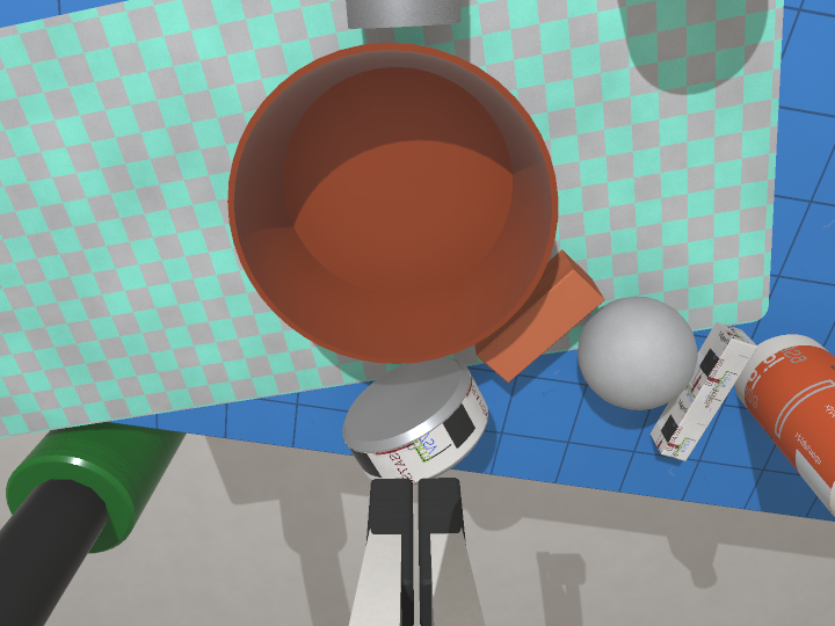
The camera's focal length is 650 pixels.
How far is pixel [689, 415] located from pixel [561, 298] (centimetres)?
12.5

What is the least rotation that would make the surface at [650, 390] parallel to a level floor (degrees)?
10

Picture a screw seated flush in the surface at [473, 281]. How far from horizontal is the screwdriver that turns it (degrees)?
14

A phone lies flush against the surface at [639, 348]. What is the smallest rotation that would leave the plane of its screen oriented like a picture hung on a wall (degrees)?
54

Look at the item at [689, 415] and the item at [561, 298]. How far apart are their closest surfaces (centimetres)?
8.7

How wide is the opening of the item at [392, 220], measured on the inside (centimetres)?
15.3

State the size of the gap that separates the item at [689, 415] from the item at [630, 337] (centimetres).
2.3

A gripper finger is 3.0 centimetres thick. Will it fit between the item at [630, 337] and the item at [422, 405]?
yep

